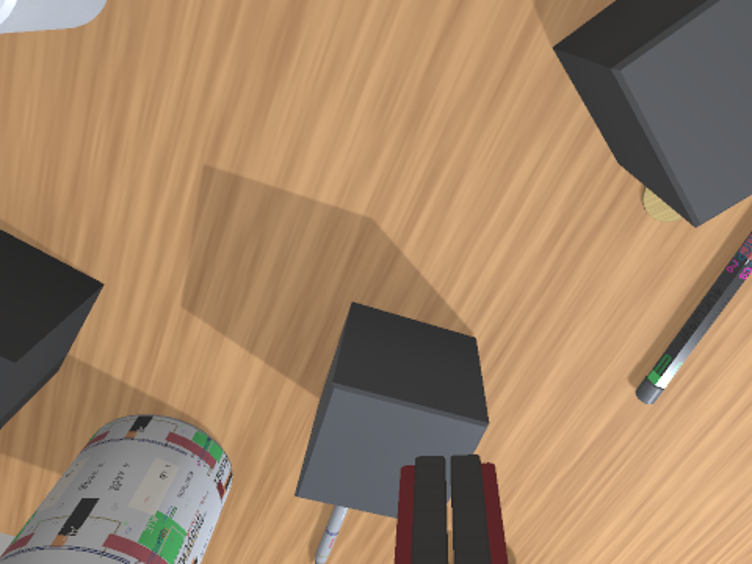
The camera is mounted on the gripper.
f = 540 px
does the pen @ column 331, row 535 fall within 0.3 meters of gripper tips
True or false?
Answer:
True.
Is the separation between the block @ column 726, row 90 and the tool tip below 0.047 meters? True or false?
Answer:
False.
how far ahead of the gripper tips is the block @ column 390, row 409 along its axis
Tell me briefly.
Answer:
About 0.051 meters, forward only.
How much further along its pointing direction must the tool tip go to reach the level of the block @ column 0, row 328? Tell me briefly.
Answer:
About 0.062 meters.
